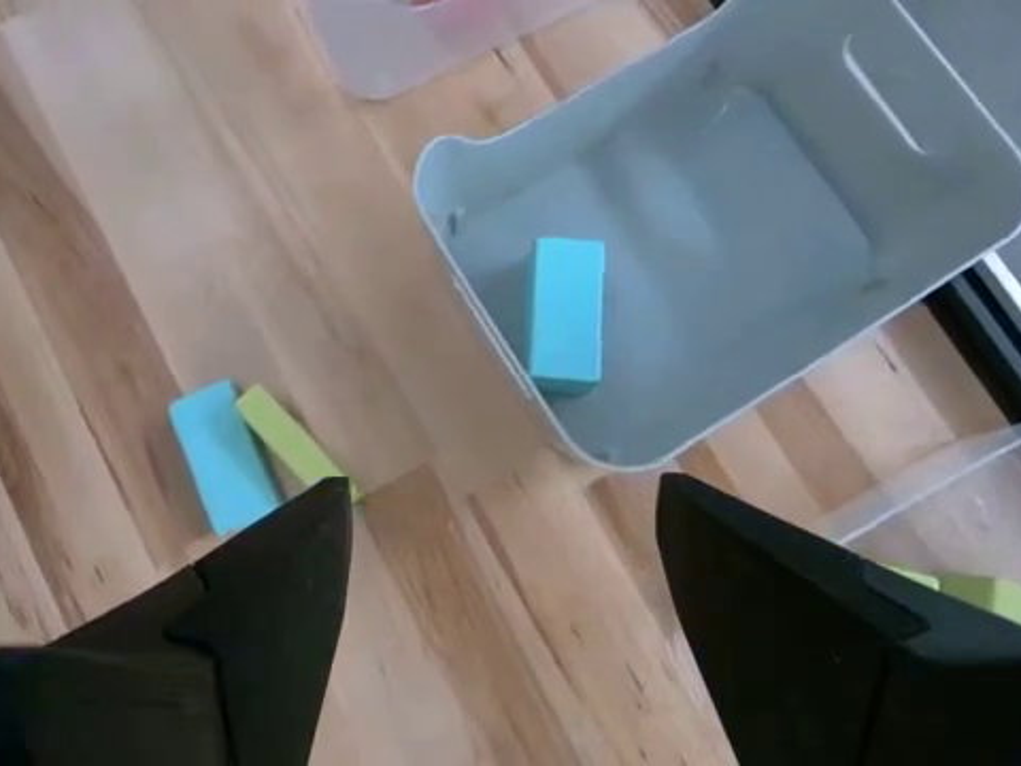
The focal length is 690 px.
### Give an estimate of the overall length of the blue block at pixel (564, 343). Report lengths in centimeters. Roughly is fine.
I'd say 6 centimeters.

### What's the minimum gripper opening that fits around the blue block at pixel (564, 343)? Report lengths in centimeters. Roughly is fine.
3 centimeters wide.

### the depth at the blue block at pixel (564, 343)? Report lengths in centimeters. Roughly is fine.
The blue block at pixel (564, 343) sits about 28 centimeters away.

